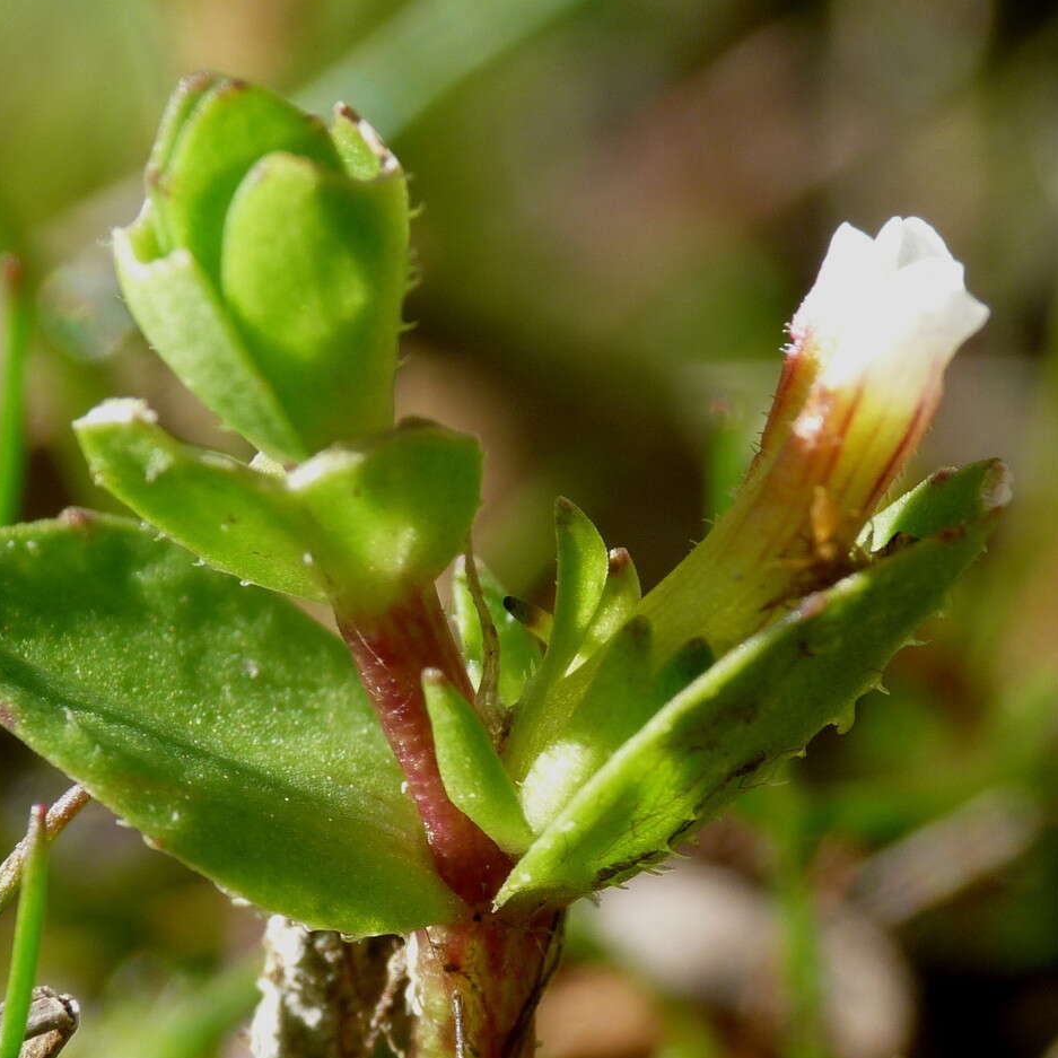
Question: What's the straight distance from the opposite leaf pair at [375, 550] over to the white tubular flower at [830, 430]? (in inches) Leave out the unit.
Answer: 0.4

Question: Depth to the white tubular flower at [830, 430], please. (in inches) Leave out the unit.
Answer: 2.8

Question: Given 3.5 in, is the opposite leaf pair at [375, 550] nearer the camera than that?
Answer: Yes.

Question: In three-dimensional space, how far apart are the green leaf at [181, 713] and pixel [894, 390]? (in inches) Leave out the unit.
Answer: 0.7

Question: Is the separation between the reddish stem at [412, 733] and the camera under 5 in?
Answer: Yes.

